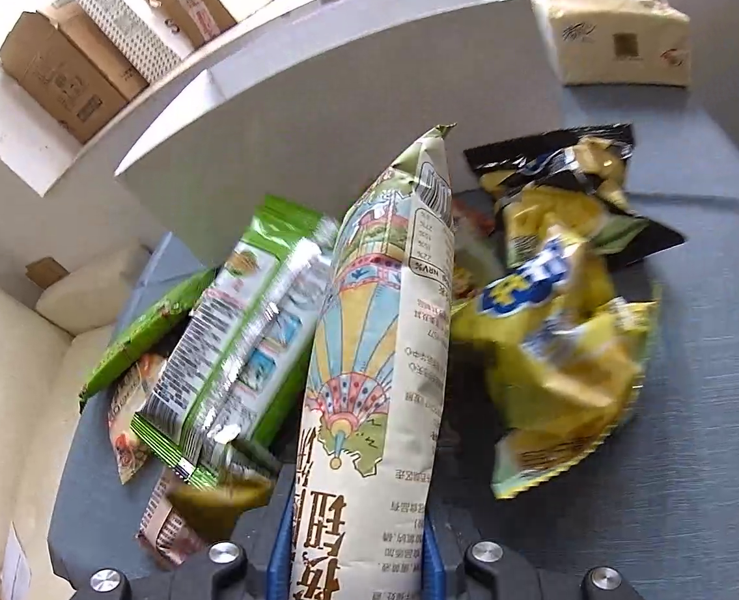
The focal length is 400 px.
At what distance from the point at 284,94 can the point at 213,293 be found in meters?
0.118

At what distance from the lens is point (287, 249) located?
196mm

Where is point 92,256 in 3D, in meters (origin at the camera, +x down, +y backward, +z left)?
(-0.151, -0.879, 0.726)

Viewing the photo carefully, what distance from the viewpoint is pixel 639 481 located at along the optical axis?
11.9 cm

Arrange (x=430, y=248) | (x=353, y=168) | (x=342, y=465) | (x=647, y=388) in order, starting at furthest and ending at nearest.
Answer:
1. (x=353, y=168)
2. (x=647, y=388)
3. (x=430, y=248)
4. (x=342, y=465)

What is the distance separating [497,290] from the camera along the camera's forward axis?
0.422ft

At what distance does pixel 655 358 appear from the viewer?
0.474 feet

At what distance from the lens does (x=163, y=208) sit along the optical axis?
0.265m

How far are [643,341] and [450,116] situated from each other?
0.157m

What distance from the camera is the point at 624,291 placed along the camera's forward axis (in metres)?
0.168

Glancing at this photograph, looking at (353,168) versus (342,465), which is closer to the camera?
(342,465)

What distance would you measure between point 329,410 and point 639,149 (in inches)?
10.69

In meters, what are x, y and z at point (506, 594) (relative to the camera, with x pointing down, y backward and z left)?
(0.054, -0.057, -0.027)

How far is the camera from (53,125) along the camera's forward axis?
70.0 centimetres

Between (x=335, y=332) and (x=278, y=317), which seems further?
(x=278, y=317)

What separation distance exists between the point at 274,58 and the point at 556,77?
0.292 metres

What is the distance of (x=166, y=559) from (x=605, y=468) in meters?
0.217

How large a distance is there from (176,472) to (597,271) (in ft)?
0.682

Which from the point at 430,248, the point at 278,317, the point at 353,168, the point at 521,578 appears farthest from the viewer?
the point at 353,168

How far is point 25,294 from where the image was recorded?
0.987 m

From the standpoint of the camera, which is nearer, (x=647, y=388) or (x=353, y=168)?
(x=647, y=388)

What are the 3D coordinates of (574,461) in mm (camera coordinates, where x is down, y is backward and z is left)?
(46, -104, -64)

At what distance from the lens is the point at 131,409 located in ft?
0.788
